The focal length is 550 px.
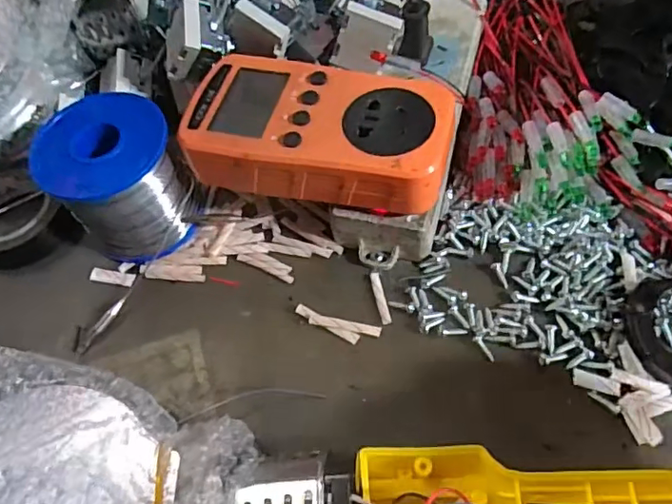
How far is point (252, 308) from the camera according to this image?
0.28 m

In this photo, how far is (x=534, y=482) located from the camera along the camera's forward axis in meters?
0.21

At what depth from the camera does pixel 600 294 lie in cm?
27.0

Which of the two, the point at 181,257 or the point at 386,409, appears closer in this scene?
the point at 386,409

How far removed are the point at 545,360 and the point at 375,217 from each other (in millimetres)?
105

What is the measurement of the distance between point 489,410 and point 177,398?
146 mm

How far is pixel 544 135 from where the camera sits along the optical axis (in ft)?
0.94

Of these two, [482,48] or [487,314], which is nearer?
[487,314]

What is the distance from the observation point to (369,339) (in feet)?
0.89

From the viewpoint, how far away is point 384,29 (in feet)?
0.95

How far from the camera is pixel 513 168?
29.1cm

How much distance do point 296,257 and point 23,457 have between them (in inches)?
5.97

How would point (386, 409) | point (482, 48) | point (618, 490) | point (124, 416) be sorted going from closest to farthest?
point (618, 490) < point (124, 416) < point (386, 409) < point (482, 48)

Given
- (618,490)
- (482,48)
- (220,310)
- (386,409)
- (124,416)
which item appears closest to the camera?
(618,490)

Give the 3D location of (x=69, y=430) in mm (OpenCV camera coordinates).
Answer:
(-110, 74, 225)

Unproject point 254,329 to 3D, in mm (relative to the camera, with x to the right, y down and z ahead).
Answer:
(-42, 40, 279)

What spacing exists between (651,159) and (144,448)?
0.29 m

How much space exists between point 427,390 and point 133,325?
0.15 metres

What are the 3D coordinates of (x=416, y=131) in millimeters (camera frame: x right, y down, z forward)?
(36, -55, 247)

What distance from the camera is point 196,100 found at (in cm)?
27.5

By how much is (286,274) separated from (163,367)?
3.04 inches

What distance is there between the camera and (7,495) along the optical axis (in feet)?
0.69

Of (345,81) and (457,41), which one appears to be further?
(457,41)
